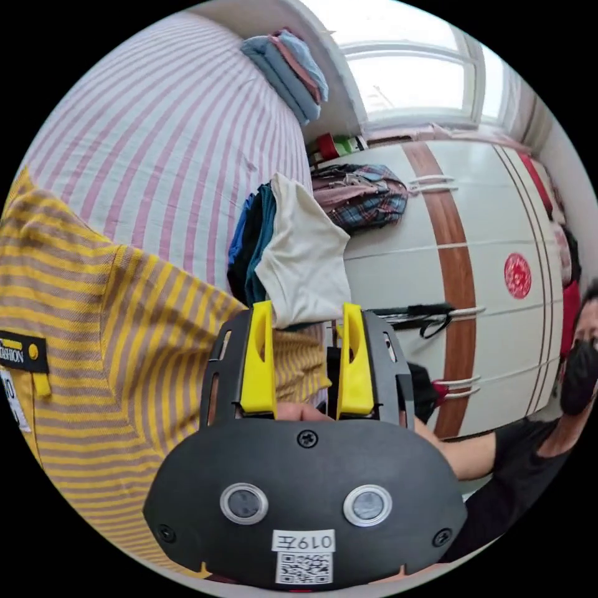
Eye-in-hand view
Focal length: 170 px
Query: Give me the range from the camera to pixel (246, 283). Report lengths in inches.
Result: It's 7.2 in away.
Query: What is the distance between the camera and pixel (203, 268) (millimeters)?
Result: Somewhere near 163 mm.
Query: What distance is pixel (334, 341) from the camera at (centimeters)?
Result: Approximately 92.3 cm.
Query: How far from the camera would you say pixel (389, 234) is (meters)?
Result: Somewhere near 0.793 m.
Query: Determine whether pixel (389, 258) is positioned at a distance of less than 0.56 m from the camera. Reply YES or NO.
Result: NO.
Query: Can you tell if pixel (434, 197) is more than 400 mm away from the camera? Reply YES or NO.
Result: YES.
